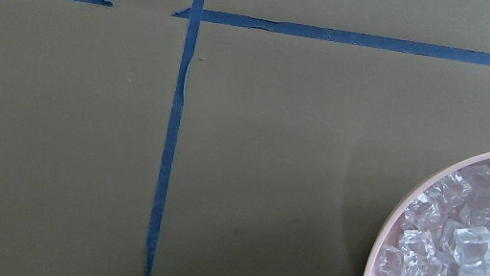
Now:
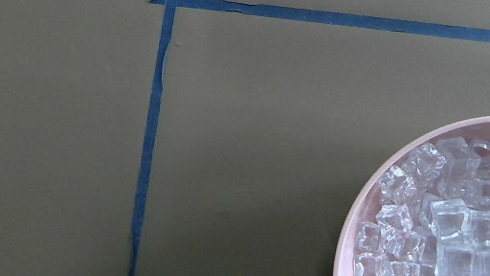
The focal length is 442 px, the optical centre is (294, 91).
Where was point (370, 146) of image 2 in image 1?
[391, 168]
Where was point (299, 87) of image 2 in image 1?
[321, 107]
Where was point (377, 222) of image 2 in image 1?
[399, 248]
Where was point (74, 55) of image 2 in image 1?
[95, 65]
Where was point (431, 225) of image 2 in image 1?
[453, 252]
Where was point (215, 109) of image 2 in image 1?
[236, 125]
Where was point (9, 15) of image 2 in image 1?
[31, 23]
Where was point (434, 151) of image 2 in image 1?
[460, 178]
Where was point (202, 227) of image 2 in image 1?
[218, 244]
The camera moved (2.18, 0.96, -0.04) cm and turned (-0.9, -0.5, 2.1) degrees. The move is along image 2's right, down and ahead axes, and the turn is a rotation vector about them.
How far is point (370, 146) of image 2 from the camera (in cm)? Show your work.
In image 1: (391, 168)
Lens distortion: small
Without the rotation = (391, 168) rotated by (0.9, 0.5, -2.1) degrees = (397, 157)
Parallax in x = 397 - 370 = 27 px
Pixels from centre = 397 - 294 = 103 px
Depth = (focal length * move right - pixels from centre * move ahead) / parallax = (442 * 2.18 - 103 * (-0.04)) / 27 = (963.56 - (-4.12)) / 27 = 967.68 / 27 = 35.8 cm
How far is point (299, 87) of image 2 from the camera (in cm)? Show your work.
In image 1: (321, 107)
Lens distortion: small
Without the rotation = (321, 107) rotated by (0.9, 0.5, -2.1) degrees = (325, 99)
Parallax in x = 325 - 299 = 26 px
Pixels from centre = 325 - 294 = 31 px
Depth = (focal length * move right - pixels from centre * move ahead) / parallax = (442 * 2.18 - 31 * (-0.04)) / 26 = (963.56 - (-1.24)) / 26 = 964.8 / 26 = 37.1 cm
